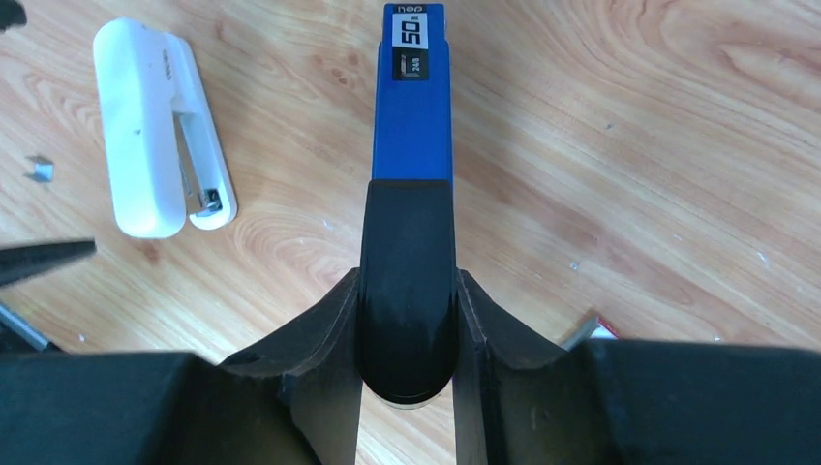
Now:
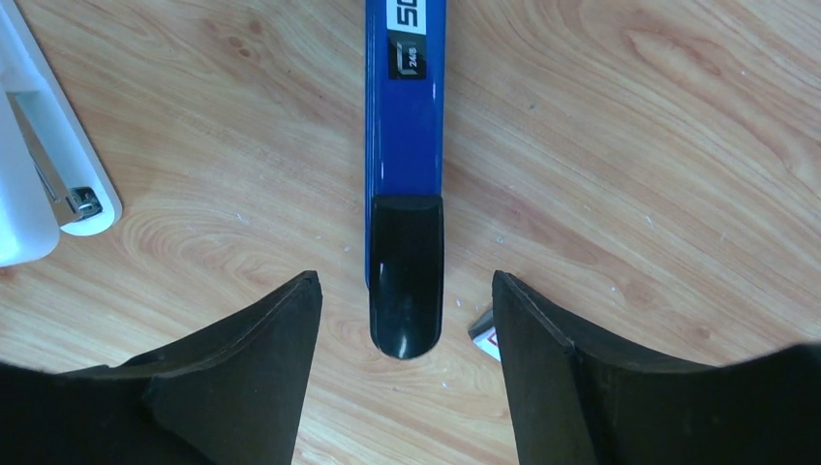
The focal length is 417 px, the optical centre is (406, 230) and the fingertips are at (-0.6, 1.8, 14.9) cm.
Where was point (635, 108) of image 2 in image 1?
[736, 126]
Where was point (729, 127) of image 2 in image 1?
out of view
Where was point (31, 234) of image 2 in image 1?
[164, 214]
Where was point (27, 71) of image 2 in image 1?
[190, 98]
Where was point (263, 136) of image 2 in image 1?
[351, 151]
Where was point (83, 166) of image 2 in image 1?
[215, 172]
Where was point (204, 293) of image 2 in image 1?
[289, 291]
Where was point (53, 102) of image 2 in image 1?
[203, 122]
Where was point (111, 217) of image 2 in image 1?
[227, 215]
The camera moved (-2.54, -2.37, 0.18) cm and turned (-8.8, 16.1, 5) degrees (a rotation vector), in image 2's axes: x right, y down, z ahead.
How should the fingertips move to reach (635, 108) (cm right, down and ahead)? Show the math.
In image 1: (736, 126)
Lens distortion: small
With the camera's turn undone = (736, 126) rotated by (8.8, -16.1, -5) degrees = (577, 56)
Parallax in x = 577 - 635 = -58 px
Pixels from centre = 577 - 406 = 171 px
Depth = (focal length * move right - pixels from centre * move ahead) / parallax = (417 * (-2.54) - 171 * 0.18) / (-58) = (-1059.18 - 30.78) / (-58) = -1089.96 / (-58) = 18.8 cm
Right of the camera: about 10.5 cm
Down from the camera: about -5.6 cm
Offset = (right, down, depth) - fingertips = (10.5, -5.6, 18.8) - (-0.6, 1.8, 14.9) = (11.1, -7.4, 3.9) cm
Would closing now pinch that exact spot? no
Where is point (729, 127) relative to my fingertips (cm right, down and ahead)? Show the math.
In image 1: out of view, so can't triangulate
Depth: about 19.1 cm
Right of the camera: about 15.0 cm
Down from the camera: about -4.8 cm
Offset = (right, down, depth) - fingertips = (15.0, -4.8, 19.1) - (-0.6, 1.8, 14.9) = (15.6, -6.6, 4.2) cm
Would closing now pinch that exact spot? no
